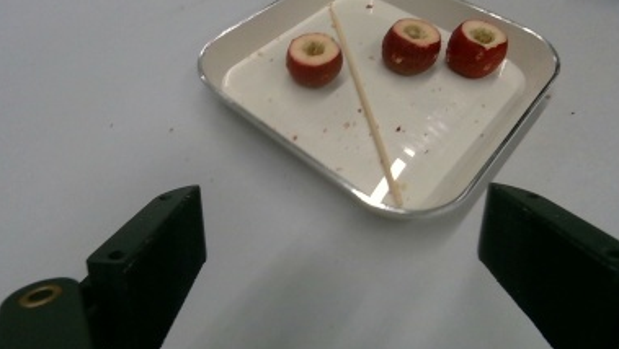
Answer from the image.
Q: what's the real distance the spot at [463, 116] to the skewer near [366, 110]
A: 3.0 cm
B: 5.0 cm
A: B
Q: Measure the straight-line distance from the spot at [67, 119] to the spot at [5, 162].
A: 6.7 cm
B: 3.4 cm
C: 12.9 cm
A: B
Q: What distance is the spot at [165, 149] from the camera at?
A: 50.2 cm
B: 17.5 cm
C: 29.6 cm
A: B
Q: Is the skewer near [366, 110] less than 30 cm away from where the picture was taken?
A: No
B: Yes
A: B
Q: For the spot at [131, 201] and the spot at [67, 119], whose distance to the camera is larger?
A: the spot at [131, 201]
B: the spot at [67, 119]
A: B
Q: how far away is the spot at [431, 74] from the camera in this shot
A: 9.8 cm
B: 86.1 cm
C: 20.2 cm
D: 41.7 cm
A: C
